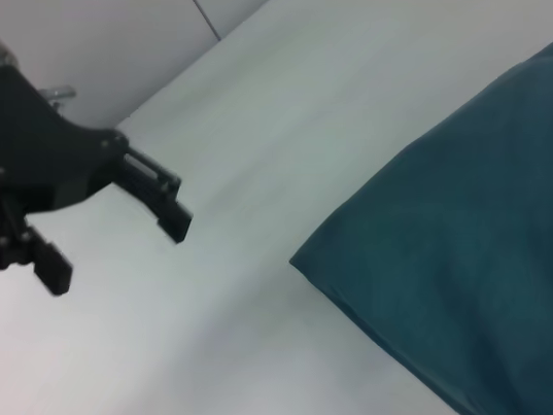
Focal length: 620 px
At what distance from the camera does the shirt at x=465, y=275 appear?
I'd estimate 11.7 in.
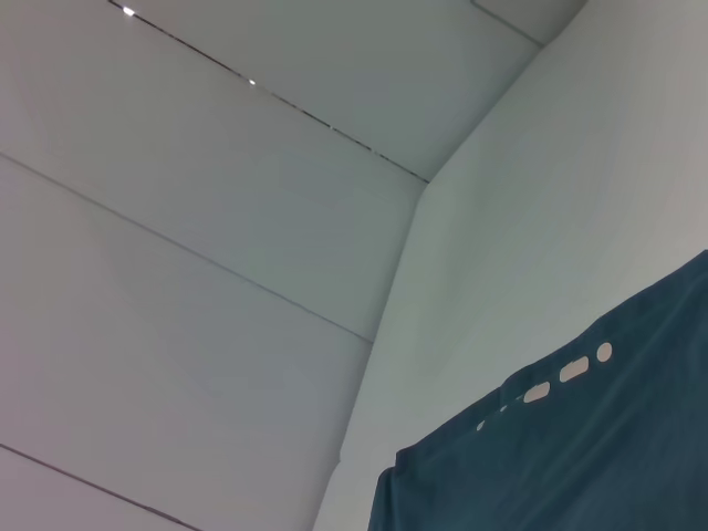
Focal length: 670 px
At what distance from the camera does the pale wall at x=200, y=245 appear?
I'd estimate 44.1 in.
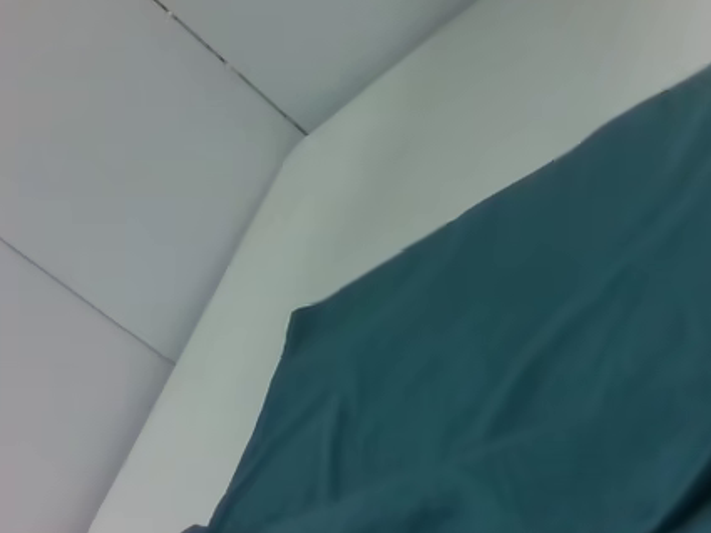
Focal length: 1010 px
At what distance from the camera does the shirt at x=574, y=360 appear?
I'd estimate 19.9 in.
